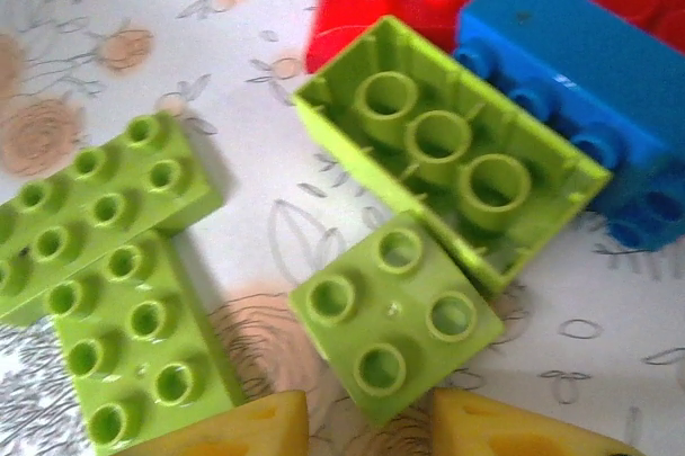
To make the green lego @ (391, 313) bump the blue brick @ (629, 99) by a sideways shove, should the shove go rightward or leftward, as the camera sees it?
rightward

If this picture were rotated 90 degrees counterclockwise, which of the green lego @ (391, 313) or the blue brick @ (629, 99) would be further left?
the blue brick

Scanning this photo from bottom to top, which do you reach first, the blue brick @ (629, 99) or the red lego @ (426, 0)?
the blue brick

